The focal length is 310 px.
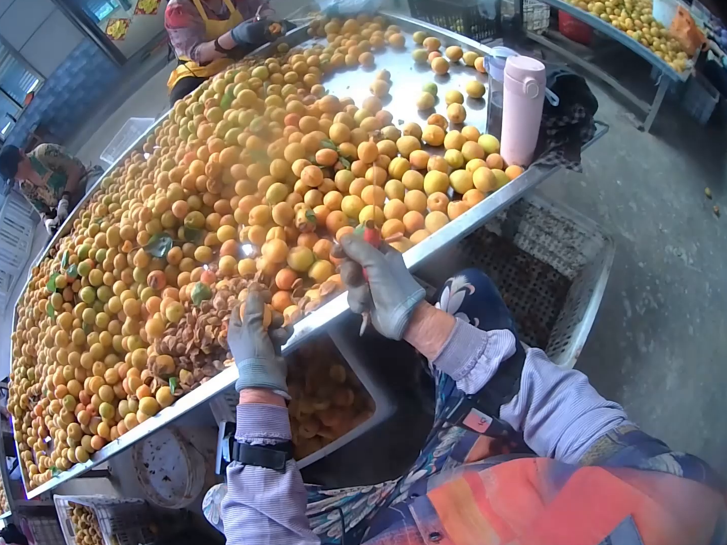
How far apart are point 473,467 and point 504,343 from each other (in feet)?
0.54

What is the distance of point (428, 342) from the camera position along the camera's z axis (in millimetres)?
316

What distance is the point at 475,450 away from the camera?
347mm

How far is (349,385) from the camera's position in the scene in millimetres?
684

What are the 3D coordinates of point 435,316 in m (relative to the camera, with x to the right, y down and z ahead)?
(0.074, 0.044, 0.313)

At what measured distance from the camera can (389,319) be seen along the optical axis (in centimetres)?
32.1

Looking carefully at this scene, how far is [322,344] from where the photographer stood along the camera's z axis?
742 millimetres

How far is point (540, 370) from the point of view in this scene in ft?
0.90

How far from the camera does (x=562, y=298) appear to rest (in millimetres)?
777

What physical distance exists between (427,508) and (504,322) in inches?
10.30

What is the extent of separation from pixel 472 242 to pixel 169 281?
32.14 inches

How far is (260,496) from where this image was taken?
9.24 inches

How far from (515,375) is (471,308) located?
0.427 feet

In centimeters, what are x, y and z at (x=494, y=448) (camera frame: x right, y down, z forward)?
(18.3, 23.0, 34.1)

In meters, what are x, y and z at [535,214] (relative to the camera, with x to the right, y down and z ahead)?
(0.444, -0.153, 0.701)

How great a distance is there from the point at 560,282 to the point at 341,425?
0.73 m

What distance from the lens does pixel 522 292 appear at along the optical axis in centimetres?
82.7

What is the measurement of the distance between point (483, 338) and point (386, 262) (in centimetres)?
13.1
